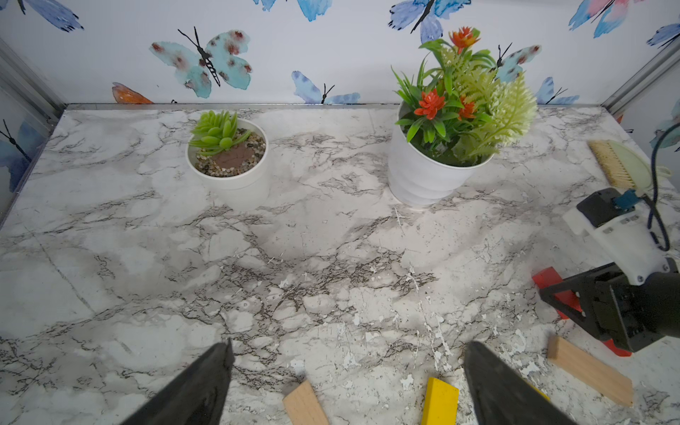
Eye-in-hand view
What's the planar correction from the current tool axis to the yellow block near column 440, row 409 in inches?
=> 4.0 right, 7.7 down
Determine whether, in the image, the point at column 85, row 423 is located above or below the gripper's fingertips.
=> below
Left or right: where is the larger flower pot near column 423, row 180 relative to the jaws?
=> right
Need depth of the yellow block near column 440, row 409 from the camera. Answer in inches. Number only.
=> 9.9
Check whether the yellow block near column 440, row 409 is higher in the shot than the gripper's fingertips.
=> no
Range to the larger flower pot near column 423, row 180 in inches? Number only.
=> 12.1
